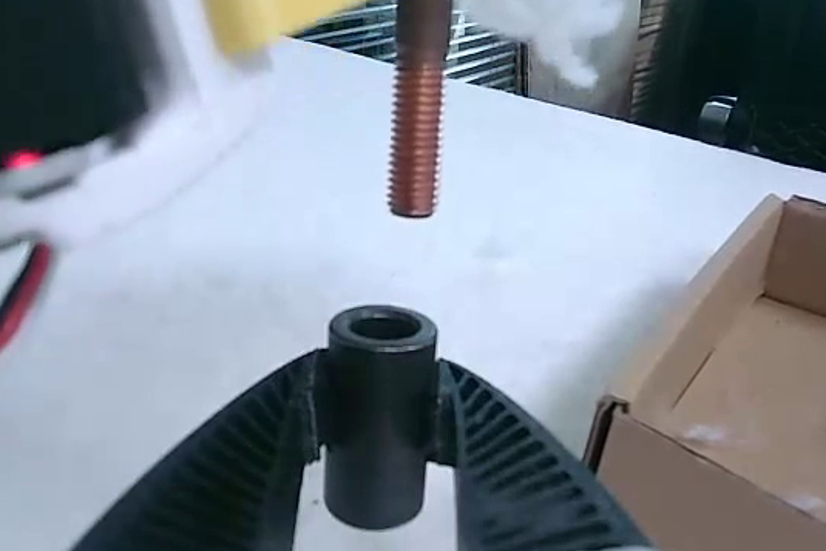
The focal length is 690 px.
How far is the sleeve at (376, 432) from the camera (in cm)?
12.6
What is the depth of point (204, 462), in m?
0.096
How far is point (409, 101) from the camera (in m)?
0.091
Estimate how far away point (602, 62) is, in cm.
127.9
